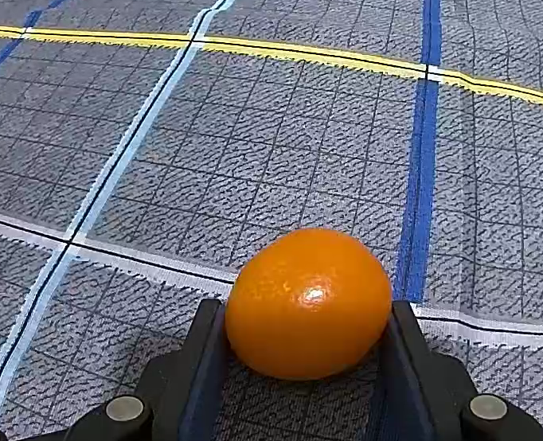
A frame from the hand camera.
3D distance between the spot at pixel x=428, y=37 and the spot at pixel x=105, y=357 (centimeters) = 18.7
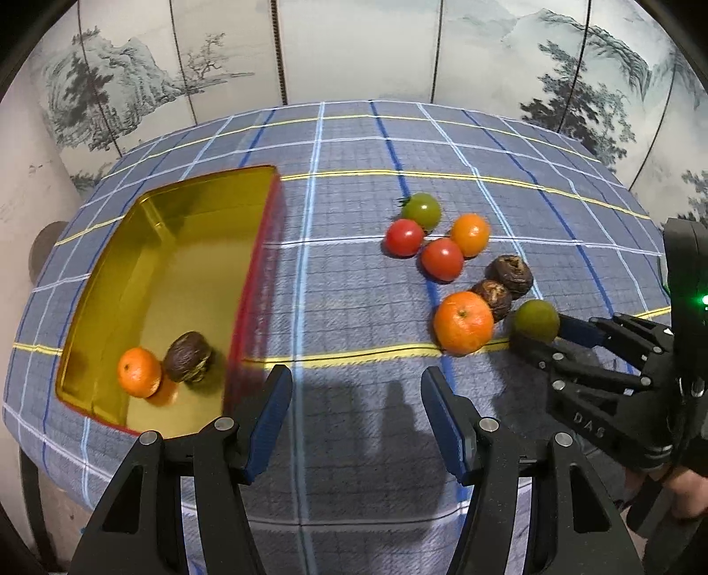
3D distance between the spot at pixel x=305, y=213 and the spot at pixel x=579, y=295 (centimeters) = 28.9
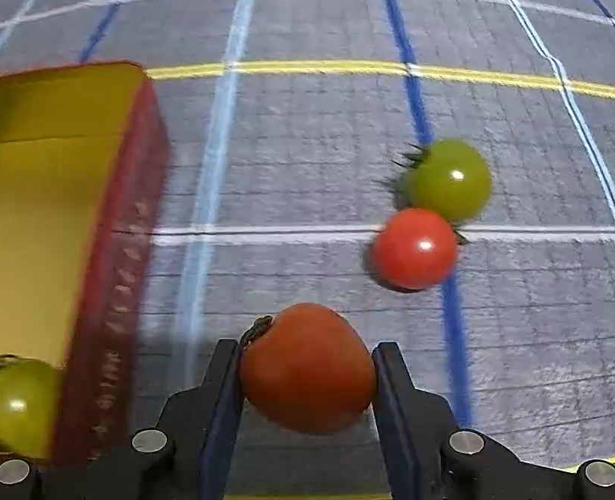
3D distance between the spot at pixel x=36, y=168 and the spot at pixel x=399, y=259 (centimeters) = 18.9
